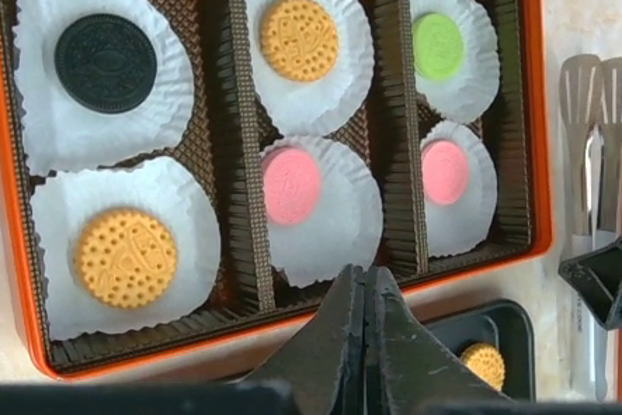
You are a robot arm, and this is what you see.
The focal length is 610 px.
1. Where would you grab the orange cookie seen at (x=125, y=253), its right or left side, to pull it in toward the middle of the image?
Right.
2. Would a block dropped immediately to the image-left of the orange cookie seen at (x=125, y=253) crowd the space between the orange cookie seen at (x=125, y=253) and the pink cookie seen at (x=291, y=169)?
No.
